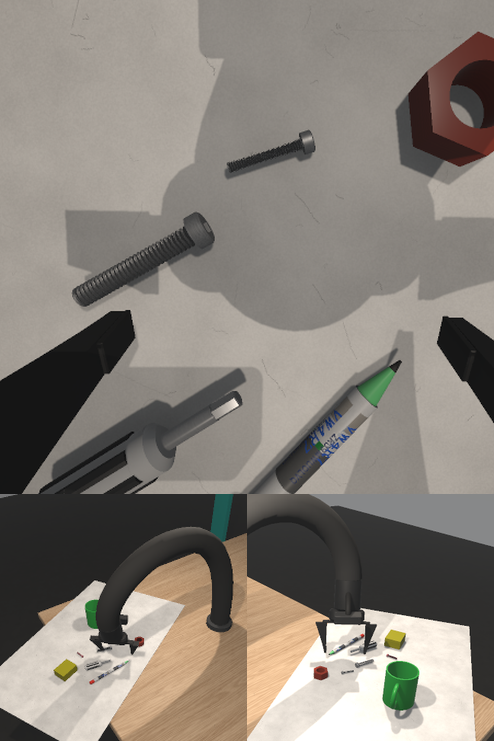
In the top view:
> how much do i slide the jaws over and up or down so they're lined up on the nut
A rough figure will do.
3 inches right, 3 inches up
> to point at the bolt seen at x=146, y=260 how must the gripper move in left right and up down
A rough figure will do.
2 inches left, 1 inch up
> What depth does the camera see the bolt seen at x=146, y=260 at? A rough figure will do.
5 inches
